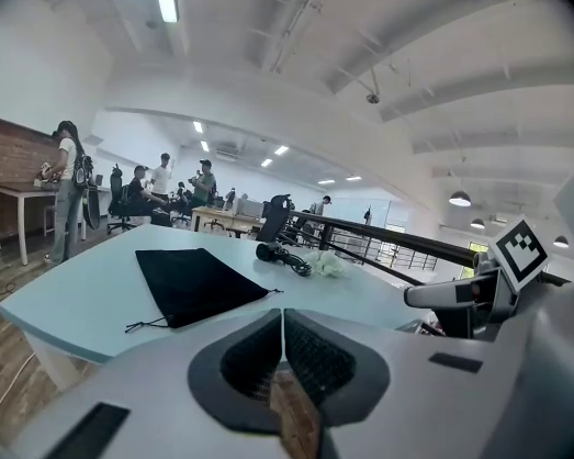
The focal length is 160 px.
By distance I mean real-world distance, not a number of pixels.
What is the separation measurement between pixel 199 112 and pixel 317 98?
2.156 m

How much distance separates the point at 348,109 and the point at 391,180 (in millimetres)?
1990

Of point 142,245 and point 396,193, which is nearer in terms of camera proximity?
point 142,245

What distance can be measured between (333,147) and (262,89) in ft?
5.427

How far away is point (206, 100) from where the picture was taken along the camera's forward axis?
2.062 metres

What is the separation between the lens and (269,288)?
445 mm

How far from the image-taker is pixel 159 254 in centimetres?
42.4

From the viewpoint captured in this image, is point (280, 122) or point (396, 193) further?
point (396, 193)

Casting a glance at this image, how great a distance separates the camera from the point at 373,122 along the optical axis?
125.51 inches

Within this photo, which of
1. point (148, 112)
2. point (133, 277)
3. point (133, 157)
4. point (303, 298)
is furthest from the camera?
point (133, 157)

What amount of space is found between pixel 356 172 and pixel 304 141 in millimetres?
1353

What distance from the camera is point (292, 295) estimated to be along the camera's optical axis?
0.433 m

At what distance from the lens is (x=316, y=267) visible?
0.665 m

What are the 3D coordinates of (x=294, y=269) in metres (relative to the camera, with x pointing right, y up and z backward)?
(0.030, -0.153, -0.619)

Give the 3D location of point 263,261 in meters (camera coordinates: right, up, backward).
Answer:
(-0.092, -0.131, -0.654)

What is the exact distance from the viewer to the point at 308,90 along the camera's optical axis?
258.0 centimetres

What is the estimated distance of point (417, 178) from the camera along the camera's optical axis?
408.2 centimetres

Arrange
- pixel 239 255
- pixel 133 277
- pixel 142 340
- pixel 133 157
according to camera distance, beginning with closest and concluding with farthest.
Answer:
pixel 142 340
pixel 133 277
pixel 239 255
pixel 133 157

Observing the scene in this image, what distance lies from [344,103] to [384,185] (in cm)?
209.7

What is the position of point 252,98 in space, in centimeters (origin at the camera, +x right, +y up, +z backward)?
(-54.5, 218.8, -229.7)

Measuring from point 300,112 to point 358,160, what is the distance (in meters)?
1.543

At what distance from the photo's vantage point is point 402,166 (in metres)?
3.760
